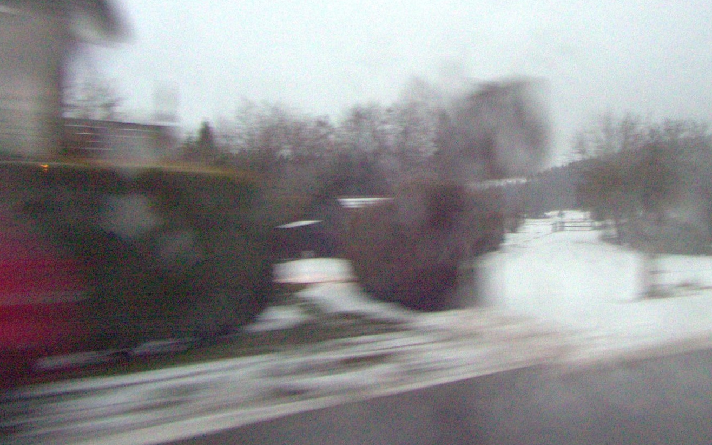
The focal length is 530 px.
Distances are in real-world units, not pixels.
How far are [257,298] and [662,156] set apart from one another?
36.2 metres

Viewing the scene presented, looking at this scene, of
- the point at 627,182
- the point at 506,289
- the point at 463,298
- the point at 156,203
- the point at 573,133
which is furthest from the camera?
the point at 573,133

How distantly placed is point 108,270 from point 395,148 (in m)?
29.4

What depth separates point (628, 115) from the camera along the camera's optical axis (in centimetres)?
3703

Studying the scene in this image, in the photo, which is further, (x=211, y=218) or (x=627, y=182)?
(x=627, y=182)

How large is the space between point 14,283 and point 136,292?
2032mm

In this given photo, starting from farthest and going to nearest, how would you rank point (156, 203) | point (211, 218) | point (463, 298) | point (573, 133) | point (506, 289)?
point (573, 133)
point (506, 289)
point (463, 298)
point (211, 218)
point (156, 203)

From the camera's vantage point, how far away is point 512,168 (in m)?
6.86

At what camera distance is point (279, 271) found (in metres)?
9.38

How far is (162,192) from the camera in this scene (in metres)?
5.89

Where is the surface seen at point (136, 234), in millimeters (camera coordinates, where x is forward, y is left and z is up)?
(5689, 2177, -112)

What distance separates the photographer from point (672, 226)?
34.2 metres

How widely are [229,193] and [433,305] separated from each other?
3.51 m

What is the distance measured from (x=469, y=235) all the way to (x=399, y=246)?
1970 mm

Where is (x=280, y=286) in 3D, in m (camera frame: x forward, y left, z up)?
(9.64, 1.30, -1.07)

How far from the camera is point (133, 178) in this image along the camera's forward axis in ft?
18.7

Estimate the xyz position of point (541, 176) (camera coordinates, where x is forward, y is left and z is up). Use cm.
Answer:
(671, -242, 58)

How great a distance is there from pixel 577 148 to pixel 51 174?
1501 inches

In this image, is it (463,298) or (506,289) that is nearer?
(463,298)

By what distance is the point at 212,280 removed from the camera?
6.43 metres

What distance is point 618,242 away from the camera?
121 ft

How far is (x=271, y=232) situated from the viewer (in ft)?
28.2

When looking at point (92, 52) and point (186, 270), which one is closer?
point (92, 52)
